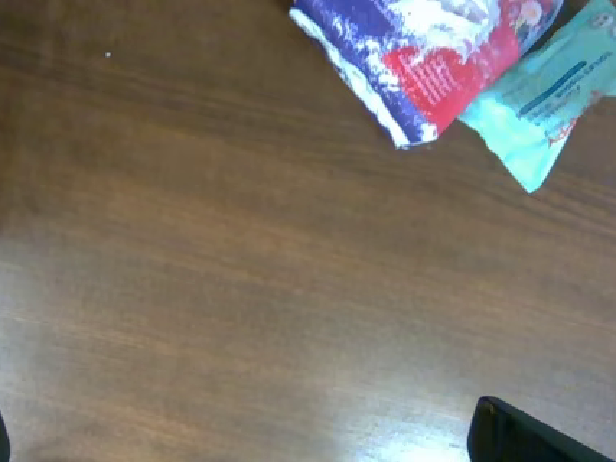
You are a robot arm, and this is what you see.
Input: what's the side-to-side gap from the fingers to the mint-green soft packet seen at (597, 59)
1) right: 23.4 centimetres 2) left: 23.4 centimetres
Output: 1
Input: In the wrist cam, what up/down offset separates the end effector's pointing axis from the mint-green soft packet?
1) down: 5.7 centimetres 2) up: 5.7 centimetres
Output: 2
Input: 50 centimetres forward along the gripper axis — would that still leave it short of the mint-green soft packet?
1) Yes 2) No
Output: 2
